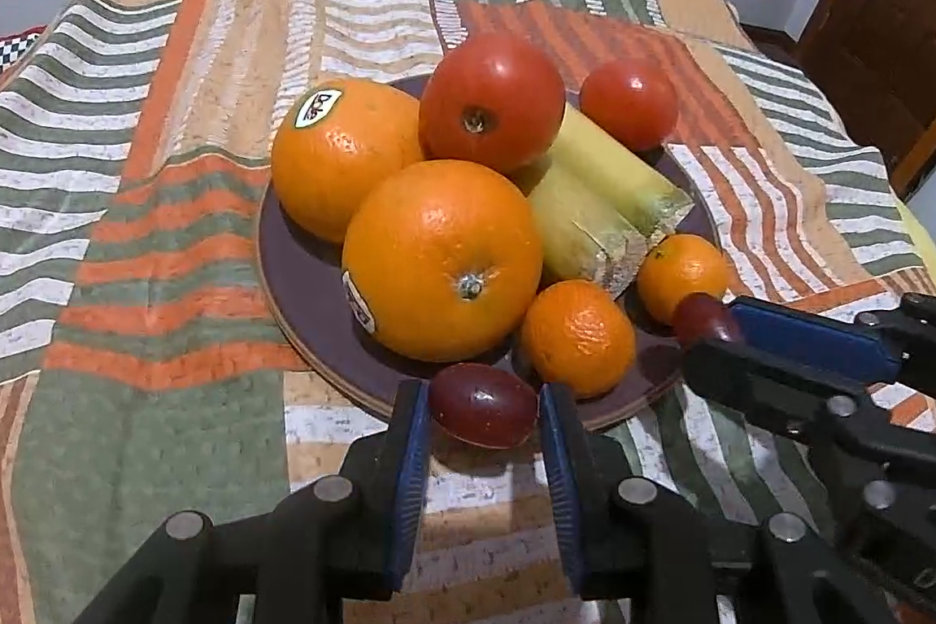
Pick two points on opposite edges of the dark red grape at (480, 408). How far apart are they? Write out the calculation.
True size: about 2.0 cm
Opposite edges: (471, 446), (491, 366)
Apparent size = sqrt((491 - 471)^2 + (446 - 366)^2) = 82 px
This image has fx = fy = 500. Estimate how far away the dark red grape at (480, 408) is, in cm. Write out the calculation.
Distance = focal length * true size / apparent size = 500 * 2.0 / 82 = 12.2 cm
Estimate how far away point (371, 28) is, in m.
0.286
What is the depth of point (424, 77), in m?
0.243
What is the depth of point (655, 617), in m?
0.050
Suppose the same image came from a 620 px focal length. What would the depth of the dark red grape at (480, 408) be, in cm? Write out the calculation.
Distance = focal length * true size / apparent size = 620 * 2.0 / 82 = 15.1 cm
